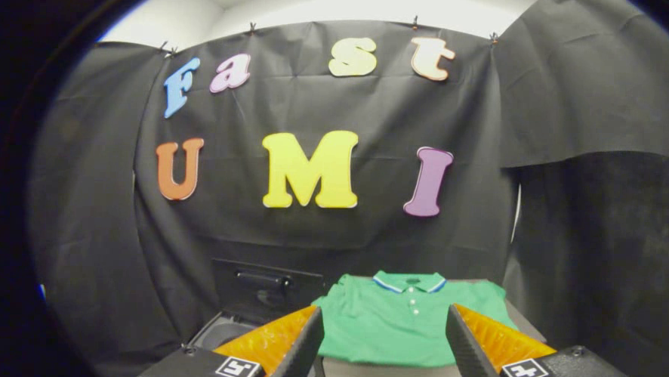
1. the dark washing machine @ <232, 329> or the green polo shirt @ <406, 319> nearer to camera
the green polo shirt
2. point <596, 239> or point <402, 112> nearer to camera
point <596, 239>
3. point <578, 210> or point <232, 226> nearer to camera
point <578, 210>
